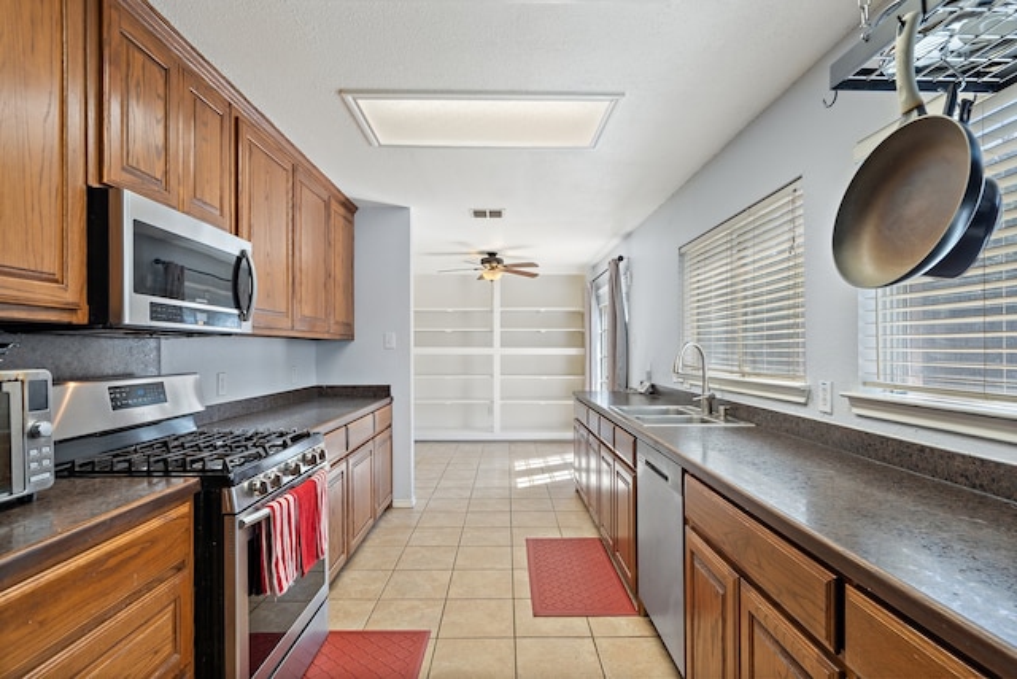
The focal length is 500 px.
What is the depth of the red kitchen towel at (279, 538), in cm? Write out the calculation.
Endpoints: (281, 496), (284, 593)
True span ≈ 32.6 cm
Span in pixels = √((284 − 281)² + (593 − 496)²) = 97 px
Distance = focal length × true span / span in pixels = 500 × 32.6 / 97 = 168.0 cm
